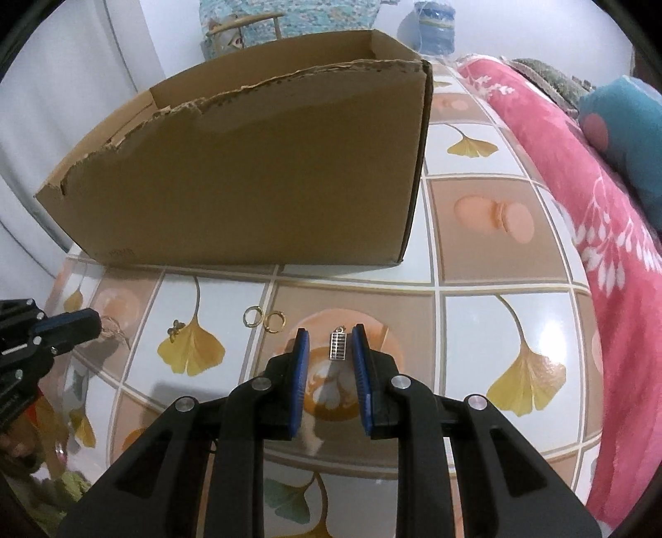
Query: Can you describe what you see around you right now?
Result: I'm looking down at a surface covered with a tile-like pattern of ginkgo leaves and tan squares, with an open cardboard box at the back and a few small metal pieces, including two rings, in front of it. My gripper's jaws are on either side of a small silver piece. Pink patterned fabric and a blue cushion are off to the right, and another black gripper-like device is at the left edge.
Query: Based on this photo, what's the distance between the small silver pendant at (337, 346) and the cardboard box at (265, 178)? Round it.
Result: approx. 9 centimetres
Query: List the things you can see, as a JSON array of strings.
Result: ["open cardboard box", "small silver pendant-like piece", "two small gold-coloured rings", "small dark metal piece", "ginkgo leaf patterned surface", "pink patterned fabric", "blue cushion", "large clear blue water bottle", "black gripper jaws with blue tips", "black mechanical device at the left edge"]
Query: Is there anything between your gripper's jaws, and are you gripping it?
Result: A small silver piece, not visibly gripped.
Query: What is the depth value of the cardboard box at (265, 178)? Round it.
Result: approx. 10 centimetres
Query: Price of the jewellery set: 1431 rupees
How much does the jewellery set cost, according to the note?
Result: The jewellery set costs 1431 rupees.
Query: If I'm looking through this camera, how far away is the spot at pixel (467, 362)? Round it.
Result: approx. 11 centimetres
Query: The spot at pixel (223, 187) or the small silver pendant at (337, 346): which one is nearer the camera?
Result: the spot at pixel (223, 187)
